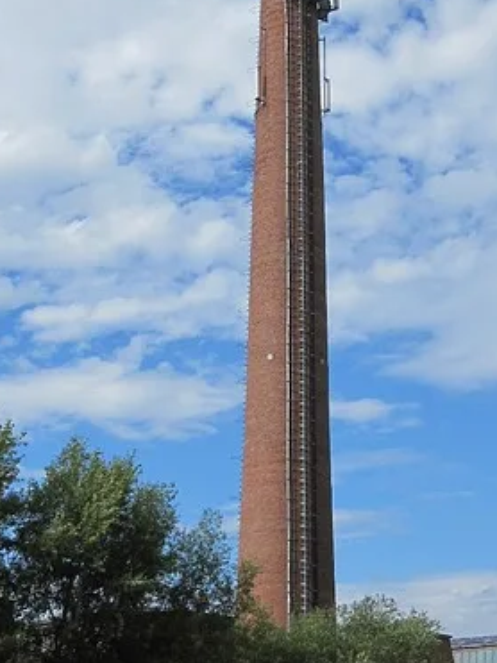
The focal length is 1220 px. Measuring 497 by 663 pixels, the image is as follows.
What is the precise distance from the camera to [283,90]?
1992 inches

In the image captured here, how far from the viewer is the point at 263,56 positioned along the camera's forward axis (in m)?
51.7

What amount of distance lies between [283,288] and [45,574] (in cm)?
2076

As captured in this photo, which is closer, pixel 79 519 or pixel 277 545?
pixel 79 519

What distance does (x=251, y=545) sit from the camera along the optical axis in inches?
1818

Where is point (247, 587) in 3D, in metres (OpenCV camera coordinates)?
(-0.03, 7.42, 35.63)

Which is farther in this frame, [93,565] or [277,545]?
[277,545]

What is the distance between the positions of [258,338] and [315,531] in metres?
7.82

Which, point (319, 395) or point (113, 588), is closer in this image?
point (113, 588)

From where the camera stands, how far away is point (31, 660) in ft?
97.1

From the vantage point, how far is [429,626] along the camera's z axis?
134 ft

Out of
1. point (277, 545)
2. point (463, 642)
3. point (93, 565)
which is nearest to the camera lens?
point (93, 565)

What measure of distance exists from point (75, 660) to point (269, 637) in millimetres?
7779

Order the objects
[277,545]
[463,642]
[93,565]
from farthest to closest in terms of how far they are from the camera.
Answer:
[463,642], [277,545], [93,565]

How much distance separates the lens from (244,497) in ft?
155

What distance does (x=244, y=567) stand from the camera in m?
36.4

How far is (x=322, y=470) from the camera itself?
47.6 m

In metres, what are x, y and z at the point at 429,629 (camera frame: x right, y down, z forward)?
(5.99, 9.85, 40.55)

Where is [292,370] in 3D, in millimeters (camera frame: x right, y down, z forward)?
(1698, 1523, 47497)

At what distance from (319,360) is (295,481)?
517cm

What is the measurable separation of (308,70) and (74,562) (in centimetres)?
2830

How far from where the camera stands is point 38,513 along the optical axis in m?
30.4

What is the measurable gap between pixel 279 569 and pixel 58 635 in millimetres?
16124
